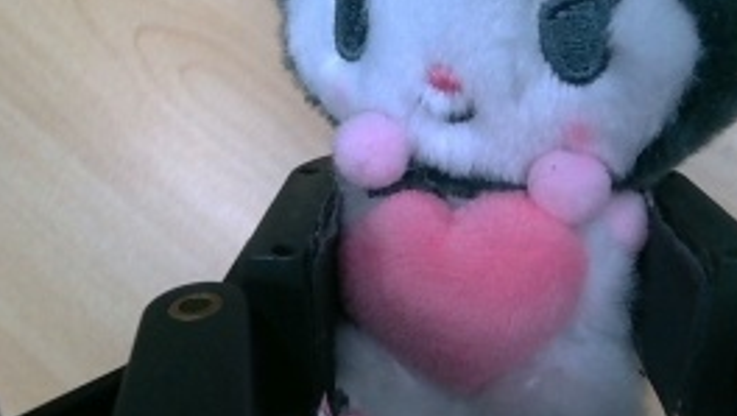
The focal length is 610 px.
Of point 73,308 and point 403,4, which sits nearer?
point 403,4

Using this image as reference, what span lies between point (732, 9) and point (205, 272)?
172 millimetres

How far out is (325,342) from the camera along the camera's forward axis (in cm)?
8.0

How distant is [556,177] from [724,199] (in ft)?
0.399

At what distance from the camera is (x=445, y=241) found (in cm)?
7.5

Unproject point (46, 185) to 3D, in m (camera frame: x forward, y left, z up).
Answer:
(0.215, 0.107, 0.008)

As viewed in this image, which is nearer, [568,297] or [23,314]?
[568,297]

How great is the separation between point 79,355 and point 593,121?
19.6 centimetres

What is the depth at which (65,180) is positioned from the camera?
8.38 inches

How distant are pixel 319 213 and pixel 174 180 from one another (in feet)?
0.434

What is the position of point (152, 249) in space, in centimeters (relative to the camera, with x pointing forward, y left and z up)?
(20.4, 6.9, -1.3)

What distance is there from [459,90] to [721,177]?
0.131 meters

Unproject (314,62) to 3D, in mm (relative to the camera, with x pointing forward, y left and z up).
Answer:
(77, 7, 18)

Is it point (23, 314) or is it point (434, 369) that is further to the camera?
point (23, 314)

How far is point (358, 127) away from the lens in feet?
0.241

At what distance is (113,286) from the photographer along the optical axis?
208 mm

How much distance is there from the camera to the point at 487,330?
7.4 cm

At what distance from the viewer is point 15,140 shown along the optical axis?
0.218m

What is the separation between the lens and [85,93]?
0.211 metres

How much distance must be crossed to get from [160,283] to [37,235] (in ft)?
0.156

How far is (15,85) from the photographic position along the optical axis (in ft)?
0.716
